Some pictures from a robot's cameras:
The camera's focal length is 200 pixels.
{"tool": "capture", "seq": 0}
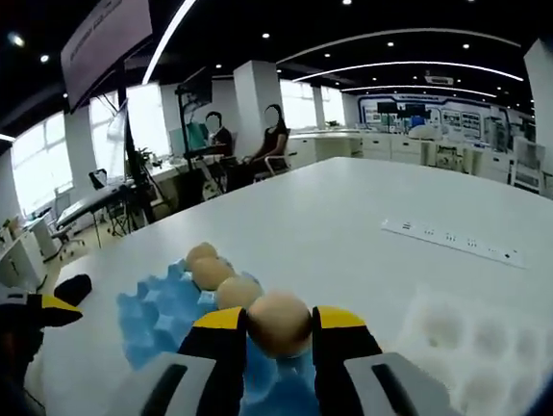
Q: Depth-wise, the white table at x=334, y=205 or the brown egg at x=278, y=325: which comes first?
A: The brown egg is closer to the camera.
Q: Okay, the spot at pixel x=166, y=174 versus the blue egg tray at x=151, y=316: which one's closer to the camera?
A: The closer one is the blue egg tray at x=151, y=316.
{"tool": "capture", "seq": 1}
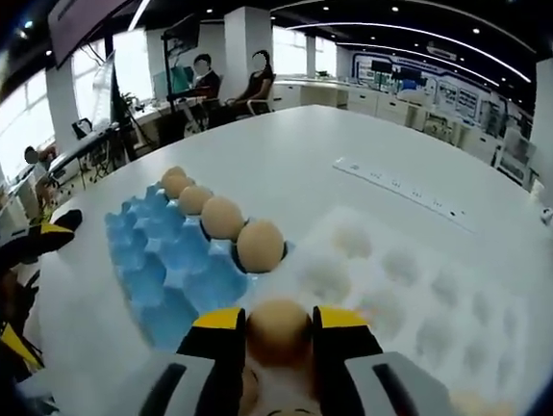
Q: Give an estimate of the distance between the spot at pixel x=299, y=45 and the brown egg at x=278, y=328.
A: approx 665.5 centimetres
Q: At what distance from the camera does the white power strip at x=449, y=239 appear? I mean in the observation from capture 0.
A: 23.8 centimetres or so.
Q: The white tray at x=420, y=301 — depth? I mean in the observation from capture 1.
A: Roughly 12.0 centimetres from the viewpoint.
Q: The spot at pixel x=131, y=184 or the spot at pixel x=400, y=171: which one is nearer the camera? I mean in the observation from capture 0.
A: The spot at pixel x=131, y=184, I think.
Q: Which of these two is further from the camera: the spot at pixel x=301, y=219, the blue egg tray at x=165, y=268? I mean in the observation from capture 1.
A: The spot at pixel x=301, y=219 is the more distant one.
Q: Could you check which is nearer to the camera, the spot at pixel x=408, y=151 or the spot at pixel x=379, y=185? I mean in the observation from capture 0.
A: Looks like the spot at pixel x=379, y=185.
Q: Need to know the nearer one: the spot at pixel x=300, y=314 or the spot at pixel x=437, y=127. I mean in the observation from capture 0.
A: The spot at pixel x=300, y=314 is nearer the lens.
